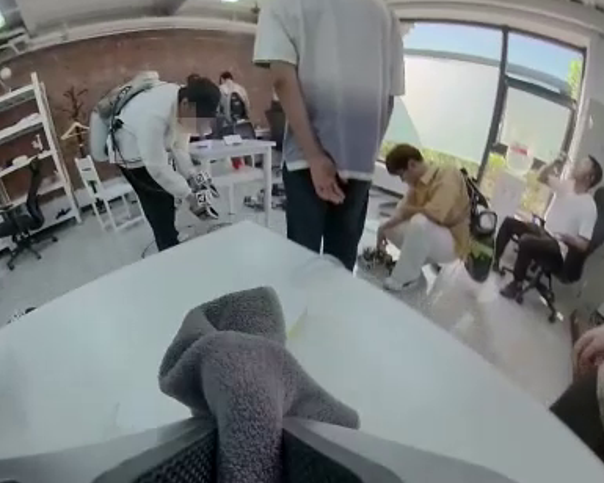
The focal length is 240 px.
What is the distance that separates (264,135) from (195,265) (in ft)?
13.856

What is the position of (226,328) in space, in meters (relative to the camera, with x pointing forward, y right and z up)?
(0.111, -0.038, -0.044)

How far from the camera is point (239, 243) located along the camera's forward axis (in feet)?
1.449

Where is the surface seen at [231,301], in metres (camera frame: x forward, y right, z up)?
(0.119, -0.037, -0.032)

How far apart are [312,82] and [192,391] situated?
2.620 feet

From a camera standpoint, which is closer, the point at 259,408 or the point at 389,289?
the point at 259,408

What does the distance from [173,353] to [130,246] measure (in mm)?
2356

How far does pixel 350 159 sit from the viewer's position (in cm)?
78.1

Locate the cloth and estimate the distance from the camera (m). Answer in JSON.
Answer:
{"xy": [242, 345], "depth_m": 0.090}

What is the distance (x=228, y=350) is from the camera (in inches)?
3.43

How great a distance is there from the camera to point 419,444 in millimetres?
166

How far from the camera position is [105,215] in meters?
2.432

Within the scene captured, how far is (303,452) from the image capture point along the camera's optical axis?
0.063 metres

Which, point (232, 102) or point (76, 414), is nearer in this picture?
point (76, 414)

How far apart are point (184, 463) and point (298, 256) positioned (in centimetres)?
37.3

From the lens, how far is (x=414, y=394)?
21.4 centimetres

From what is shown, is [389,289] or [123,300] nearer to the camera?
[123,300]

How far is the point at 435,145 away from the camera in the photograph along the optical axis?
320.1 cm
